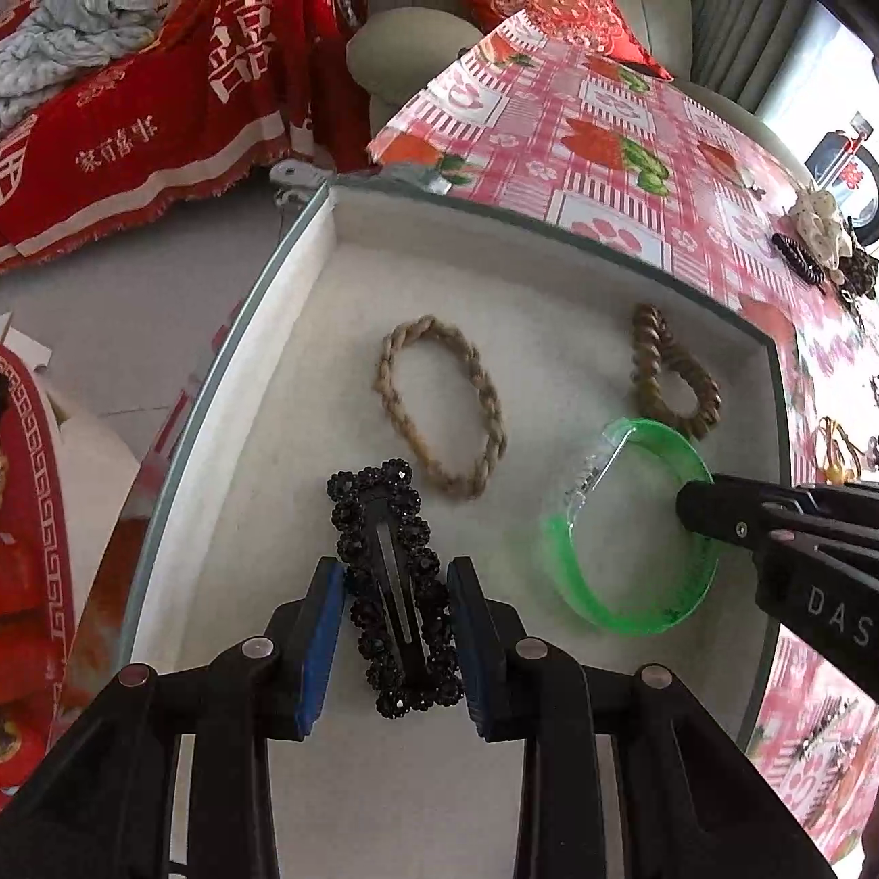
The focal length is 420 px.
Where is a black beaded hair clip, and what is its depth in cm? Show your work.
Pixel: (393, 575)
Edge pixels: (355, 597), (439, 578)
Span in the image = sqrt((439 - 355)^2 + (597 - 578)^2) = 86 px
Real span ≈ 2.5 cm
Depth = focal length * real span / span in the image = 420 * 2.5 / 86 = 12.2 cm
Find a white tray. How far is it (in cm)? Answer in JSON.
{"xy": [374, 798], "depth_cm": 10.8}
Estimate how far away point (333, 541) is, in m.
0.132
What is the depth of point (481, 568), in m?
0.129
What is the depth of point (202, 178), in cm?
67.9
